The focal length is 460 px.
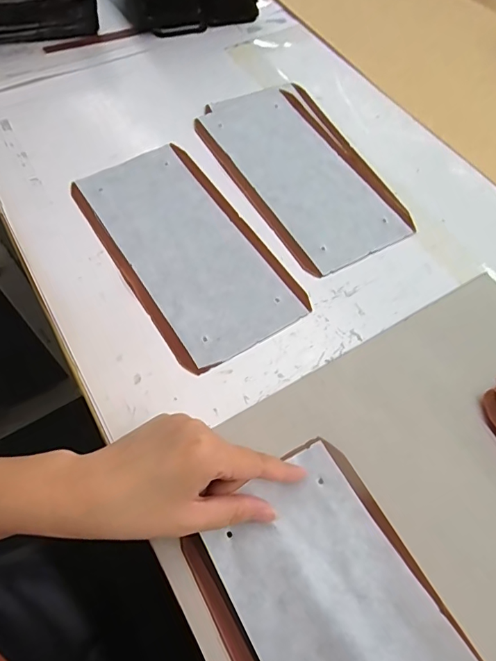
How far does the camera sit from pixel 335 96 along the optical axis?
1.842 feet

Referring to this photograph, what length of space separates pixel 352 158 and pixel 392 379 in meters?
0.262

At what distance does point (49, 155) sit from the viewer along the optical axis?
1.599ft

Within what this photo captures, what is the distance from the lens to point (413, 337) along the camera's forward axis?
39.1 cm

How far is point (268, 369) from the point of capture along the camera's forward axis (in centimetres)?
37.5

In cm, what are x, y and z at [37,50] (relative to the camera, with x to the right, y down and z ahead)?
(-26.5, -35.4, 57.8)

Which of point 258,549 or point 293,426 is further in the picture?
point 293,426

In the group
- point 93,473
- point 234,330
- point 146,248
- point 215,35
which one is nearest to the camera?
point 93,473

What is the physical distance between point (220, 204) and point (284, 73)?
232 mm

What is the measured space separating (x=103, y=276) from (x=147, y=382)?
0.365 ft

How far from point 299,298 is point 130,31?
0.453 m

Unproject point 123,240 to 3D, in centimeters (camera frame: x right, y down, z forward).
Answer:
(-11.9, -8.6, 43.8)

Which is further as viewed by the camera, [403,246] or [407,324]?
[403,246]

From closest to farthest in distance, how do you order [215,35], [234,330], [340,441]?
[340,441] < [234,330] < [215,35]

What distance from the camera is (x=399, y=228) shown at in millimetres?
450

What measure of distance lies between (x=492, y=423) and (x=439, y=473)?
0.061m

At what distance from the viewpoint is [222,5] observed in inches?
23.83

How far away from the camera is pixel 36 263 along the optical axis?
41.8cm

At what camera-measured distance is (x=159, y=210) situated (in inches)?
17.99

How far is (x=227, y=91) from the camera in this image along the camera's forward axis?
1.789 ft

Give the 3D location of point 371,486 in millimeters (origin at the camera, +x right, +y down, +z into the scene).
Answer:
(89, 113, 332)

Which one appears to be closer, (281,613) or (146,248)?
(281,613)

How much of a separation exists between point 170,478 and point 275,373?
0.136m
